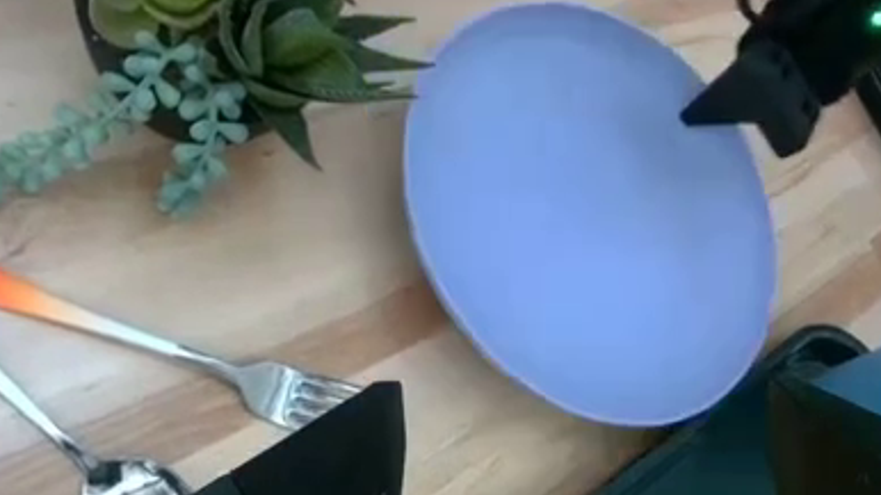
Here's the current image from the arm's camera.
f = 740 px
Prompt: Poking the plate @ 592,208 so it moves toward the image's vertical centre line: right or left side?
(A) right (B) left
Response: A

Prompt: Would panning the wrist camera slightly right bring the plate @ 592,208 nearer the image centre?
(A) no (B) yes
Response: B

